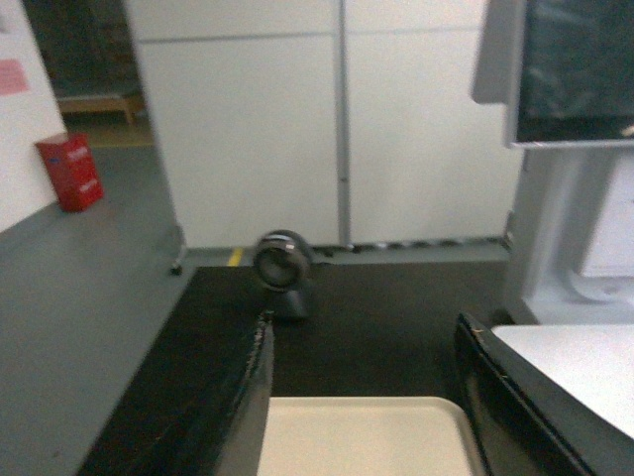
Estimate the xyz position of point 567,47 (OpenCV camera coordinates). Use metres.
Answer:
(0.217, -0.180, 0.357)

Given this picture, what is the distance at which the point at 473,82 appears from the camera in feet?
1.658

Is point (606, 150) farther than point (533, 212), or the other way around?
point (533, 212)

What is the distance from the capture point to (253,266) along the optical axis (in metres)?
0.596

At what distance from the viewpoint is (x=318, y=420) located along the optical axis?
0.457 metres

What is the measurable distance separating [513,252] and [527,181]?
106 mm

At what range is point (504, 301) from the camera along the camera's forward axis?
1.974 feet

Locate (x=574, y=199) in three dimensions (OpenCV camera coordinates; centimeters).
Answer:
(28.2, -5.4, 45.2)

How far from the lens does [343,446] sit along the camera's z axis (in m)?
0.428

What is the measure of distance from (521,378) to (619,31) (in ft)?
1.378

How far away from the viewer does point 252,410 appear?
0.084 m

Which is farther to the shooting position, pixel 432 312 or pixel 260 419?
pixel 432 312

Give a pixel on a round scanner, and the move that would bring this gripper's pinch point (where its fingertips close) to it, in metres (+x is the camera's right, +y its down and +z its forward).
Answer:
(281, 265), offset (-0.074, 0.004, 0.490)

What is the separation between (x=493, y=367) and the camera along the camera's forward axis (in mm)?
78

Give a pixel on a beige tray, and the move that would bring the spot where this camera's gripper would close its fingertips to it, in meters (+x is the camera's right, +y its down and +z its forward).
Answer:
[367,436], offset (0.036, 0.187, 0.337)

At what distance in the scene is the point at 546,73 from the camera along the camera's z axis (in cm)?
36.2

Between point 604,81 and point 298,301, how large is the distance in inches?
17.92
